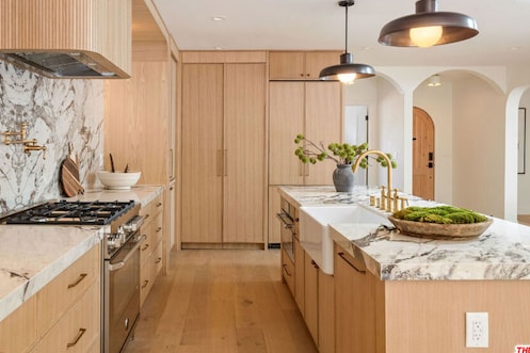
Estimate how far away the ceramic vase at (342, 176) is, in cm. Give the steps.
Opposite edges: (343, 164), (343, 192)
Actual span ≈ 22.9 cm
Apparent span = 192 - 164 = 28 px
Focal length ≈ 470 px
Distance from the camera = focal length · actual span / apparent span = 470 · 22.9 / 28 = 384.4 cm
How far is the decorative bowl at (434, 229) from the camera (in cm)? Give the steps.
Opposite edges: (389, 219), (492, 222)
Actual span ≈ 38.2 cm
Apparent span = √((492 - 389)² + (222 - 219)²) = 103 px
Distance from the camera = focal length · actual span / apparent span = 470 · 38.2 / 103 = 174.3 cm
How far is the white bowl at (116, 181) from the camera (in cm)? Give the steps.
Opposite edges: (97, 176), (140, 177)
Actual span ≈ 35.4 cm
Apparent span = √((140 - 97)² + (177 - 176)²) = 43 px
Distance from the camera = focal length · actual span / apparent span = 470 · 35.4 / 43 = 386.9 cm
